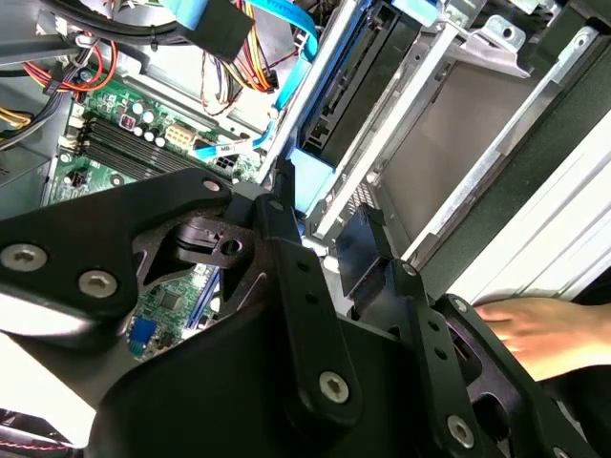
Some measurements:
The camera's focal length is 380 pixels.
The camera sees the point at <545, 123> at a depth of 14.5 centimetres.
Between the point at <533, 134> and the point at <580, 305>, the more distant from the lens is the point at <580, 305>.
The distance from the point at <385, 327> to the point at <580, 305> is 39.5 centimetres.
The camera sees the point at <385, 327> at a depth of 10.2 centimetres.
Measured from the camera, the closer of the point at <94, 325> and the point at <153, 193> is the point at <94, 325>.
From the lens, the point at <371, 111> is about 16.4 centimetres away.
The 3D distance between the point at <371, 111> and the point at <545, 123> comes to 6.8 centimetres.
